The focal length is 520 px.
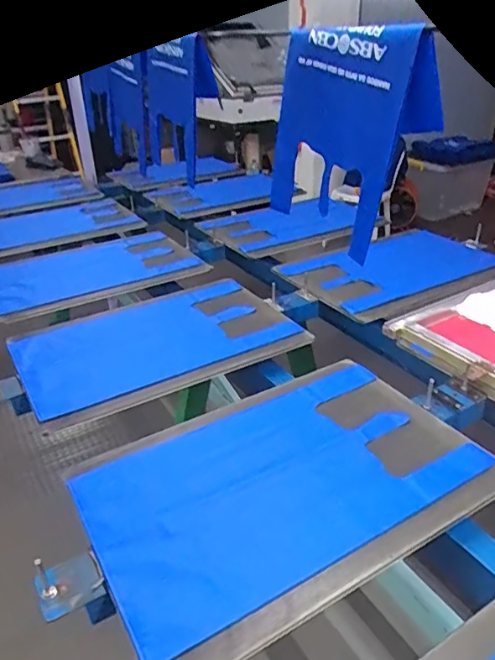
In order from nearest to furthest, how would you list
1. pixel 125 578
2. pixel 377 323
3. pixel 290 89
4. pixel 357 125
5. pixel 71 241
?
pixel 125 578 → pixel 357 125 → pixel 290 89 → pixel 377 323 → pixel 71 241

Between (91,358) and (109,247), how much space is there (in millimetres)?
724

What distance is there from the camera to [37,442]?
7.202ft

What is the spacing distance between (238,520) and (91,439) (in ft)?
5.273

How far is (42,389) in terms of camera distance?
40.55 inches

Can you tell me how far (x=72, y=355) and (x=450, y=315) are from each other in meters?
0.865

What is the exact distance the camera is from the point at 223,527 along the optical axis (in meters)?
0.739

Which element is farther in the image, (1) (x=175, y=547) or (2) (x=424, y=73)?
(2) (x=424, y=73)

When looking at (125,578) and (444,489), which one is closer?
(125,578)

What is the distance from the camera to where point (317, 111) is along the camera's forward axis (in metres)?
1.056

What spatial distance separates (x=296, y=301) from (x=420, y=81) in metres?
0.657

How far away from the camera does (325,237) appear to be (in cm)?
183.3

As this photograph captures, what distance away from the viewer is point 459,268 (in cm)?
157.6

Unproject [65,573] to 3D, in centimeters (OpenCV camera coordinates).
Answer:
(-23.7, 31.9, 68.2)

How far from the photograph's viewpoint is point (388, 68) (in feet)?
2.797

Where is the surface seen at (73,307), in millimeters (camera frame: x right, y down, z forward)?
(-465, -59, 1393)

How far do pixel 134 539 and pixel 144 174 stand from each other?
70.36 inches

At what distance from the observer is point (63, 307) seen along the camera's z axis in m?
1.369

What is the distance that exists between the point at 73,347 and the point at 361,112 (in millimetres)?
752

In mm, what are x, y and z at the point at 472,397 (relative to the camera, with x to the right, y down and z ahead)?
(435, 130, 1008)

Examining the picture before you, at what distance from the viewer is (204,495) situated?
0.788m

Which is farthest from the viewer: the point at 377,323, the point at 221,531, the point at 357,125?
the point at 377,323

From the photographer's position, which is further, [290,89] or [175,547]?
[290,89]
